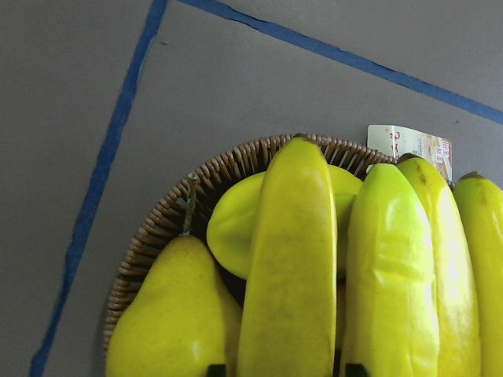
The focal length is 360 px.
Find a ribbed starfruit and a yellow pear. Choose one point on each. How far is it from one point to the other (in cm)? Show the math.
Ribbed starfruit: pixel (233, 224), depth ≈ 18.8 cm
Yellow pear: pixel (170, 314), depth ≈ 16.6 cm
Gap in the image plane ≈ 4.8 cm
Depth gap = 18.8 − 16.6 = 2.2 cm
Total distance = √(gap in the image plane² + depth gap²) = √(4.8² + 2.2²) = 5.3 cm
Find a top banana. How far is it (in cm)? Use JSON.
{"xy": [291, 260], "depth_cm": 14.1}
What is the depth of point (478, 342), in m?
0.177
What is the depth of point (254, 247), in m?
0.150
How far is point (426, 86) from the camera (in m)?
0.288
